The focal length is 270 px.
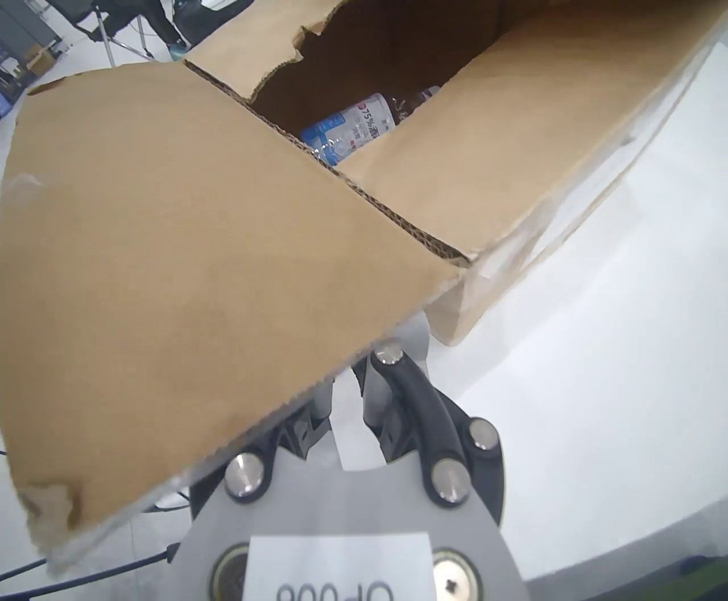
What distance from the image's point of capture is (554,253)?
0.237 m

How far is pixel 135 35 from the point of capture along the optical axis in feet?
7.652

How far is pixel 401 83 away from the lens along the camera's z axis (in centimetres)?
34.1

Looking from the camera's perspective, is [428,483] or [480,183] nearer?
[428,483]

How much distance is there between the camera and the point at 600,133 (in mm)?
96

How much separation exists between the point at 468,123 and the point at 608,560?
282mm

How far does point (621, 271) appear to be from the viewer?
0.696 feet

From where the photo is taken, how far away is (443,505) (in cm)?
5.3

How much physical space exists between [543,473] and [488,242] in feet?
0.634

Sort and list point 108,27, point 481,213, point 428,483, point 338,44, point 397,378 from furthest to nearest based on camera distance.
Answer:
point 108,27 > point 338,44 > point 481,213 > point 397,378 > point 428,483

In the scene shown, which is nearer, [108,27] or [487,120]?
[487,120]

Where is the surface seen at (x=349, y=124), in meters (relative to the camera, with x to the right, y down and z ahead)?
(-0.001, -0.170, 0.271)

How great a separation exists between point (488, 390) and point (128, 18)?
317.5cm

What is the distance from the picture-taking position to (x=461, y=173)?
0.110 metres

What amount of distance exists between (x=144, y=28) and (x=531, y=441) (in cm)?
388.0

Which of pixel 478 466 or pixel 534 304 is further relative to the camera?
pixel 534 304

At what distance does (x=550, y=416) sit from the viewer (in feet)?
0.633

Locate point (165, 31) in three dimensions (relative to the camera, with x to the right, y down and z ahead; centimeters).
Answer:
(-137.0, -195.6, 185.8)

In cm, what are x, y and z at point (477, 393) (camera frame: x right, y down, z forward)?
(10.2, 8.1, 21.5)

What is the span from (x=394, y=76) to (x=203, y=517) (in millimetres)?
440

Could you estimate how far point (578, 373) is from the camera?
0.647 ft

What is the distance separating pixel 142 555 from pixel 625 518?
1.300m

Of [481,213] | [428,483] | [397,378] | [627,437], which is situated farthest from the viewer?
[627,437]
